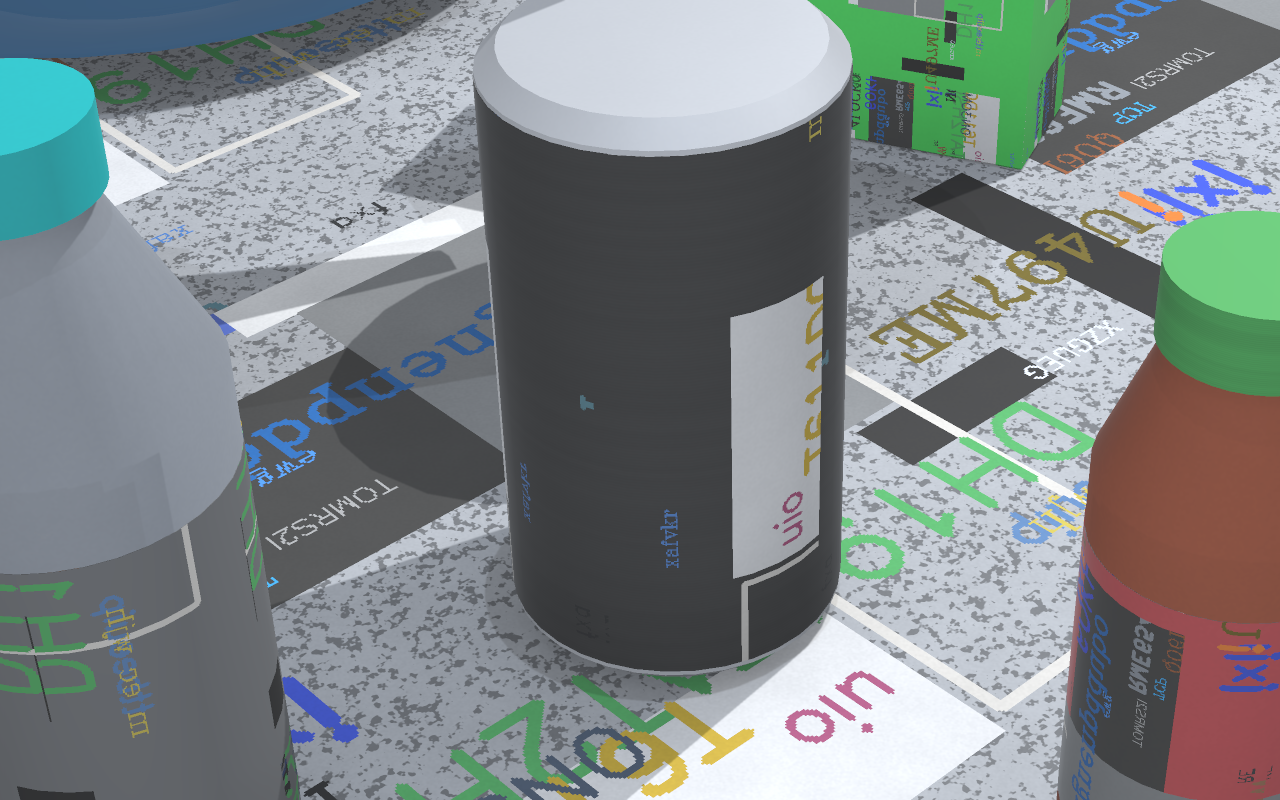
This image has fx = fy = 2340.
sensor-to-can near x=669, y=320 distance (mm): 399
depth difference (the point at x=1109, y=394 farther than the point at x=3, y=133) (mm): 203
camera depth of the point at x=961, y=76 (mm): 598
